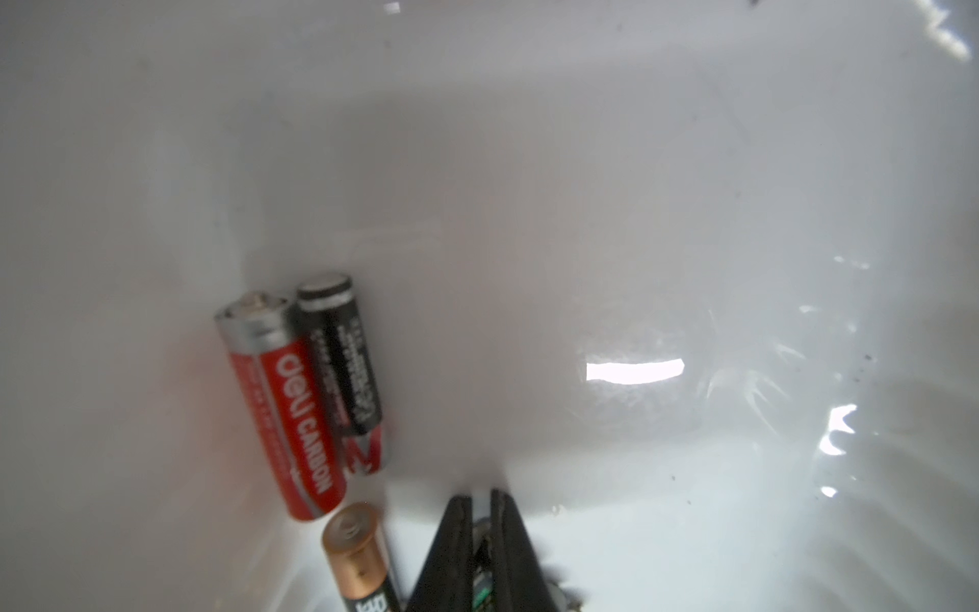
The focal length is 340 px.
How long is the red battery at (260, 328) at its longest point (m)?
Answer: I'd put the red battery at (260, 328) at 0.050 meters.
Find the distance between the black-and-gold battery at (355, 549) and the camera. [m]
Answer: It's 0.084 meters away.
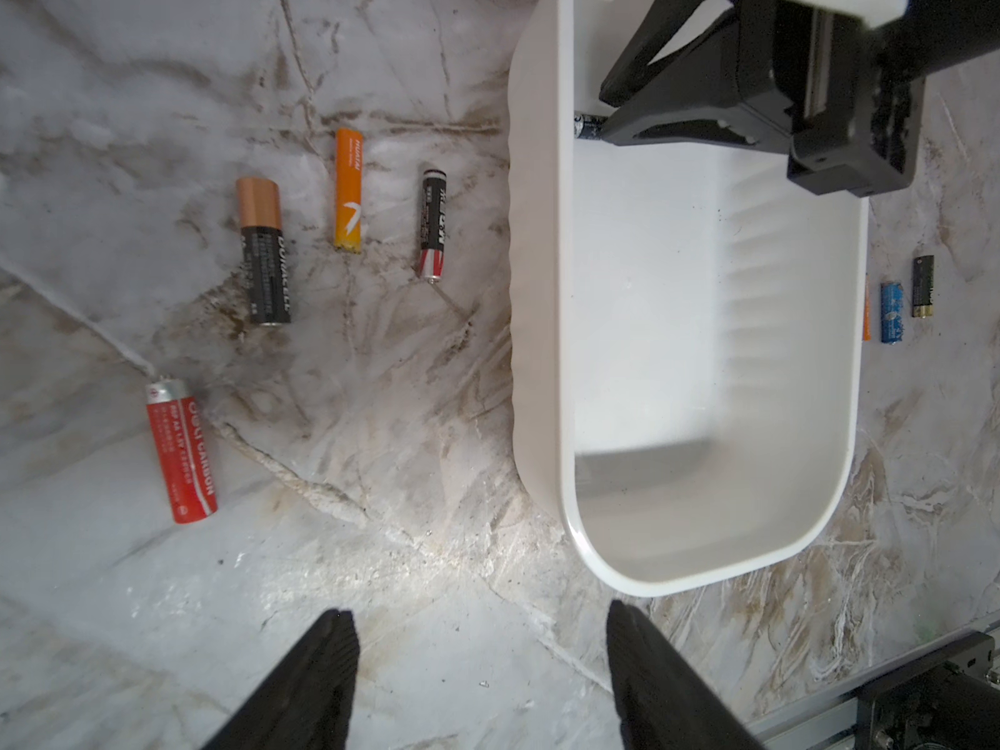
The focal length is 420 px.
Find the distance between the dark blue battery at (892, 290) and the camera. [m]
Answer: It's 0.309 meters away.
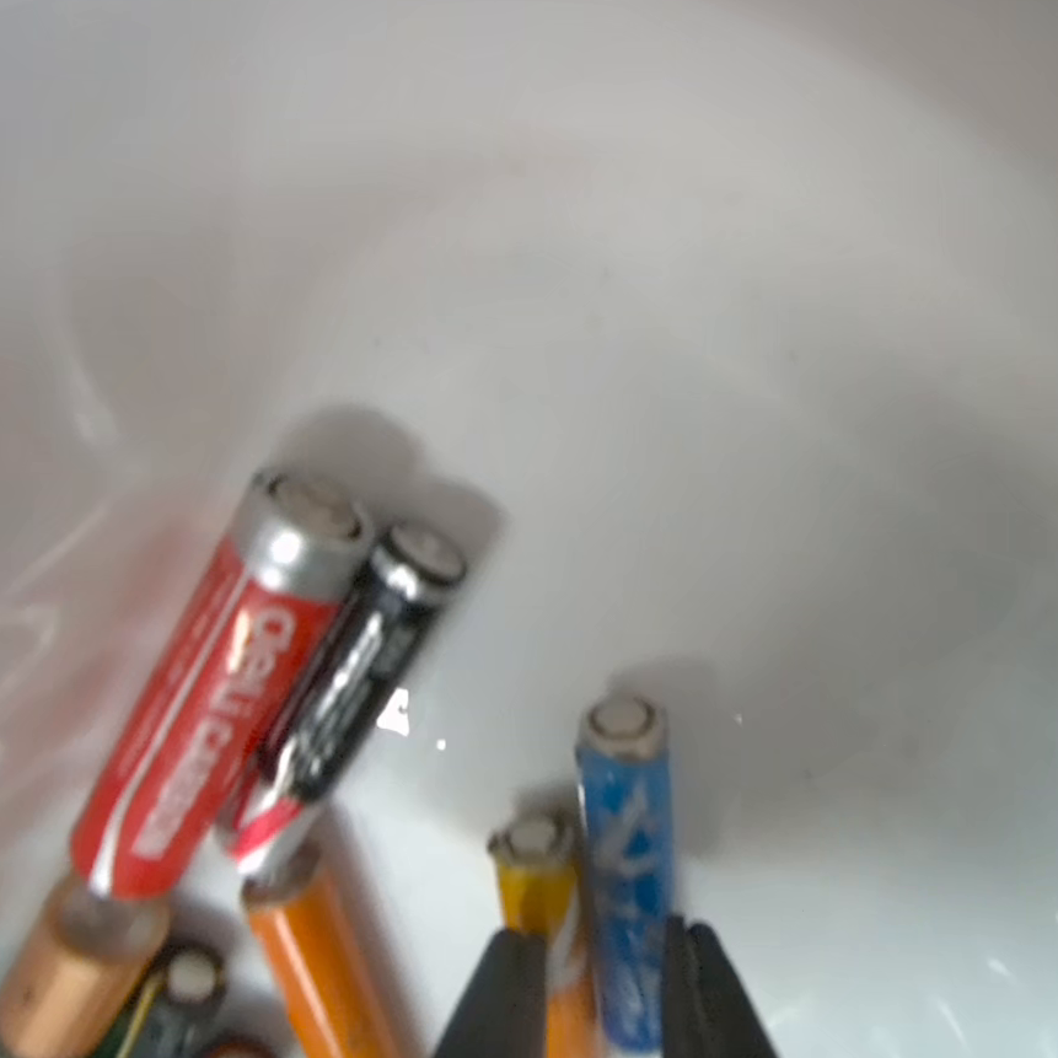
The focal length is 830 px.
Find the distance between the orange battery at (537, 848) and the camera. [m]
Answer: It's 0.101 meters away.
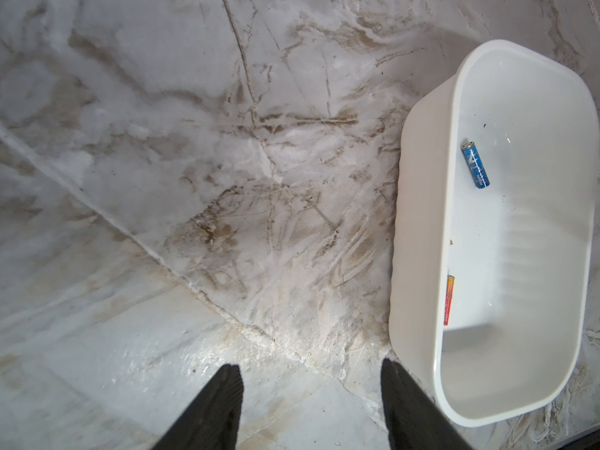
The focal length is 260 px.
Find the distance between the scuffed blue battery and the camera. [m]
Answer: It's 0.239 meters away.
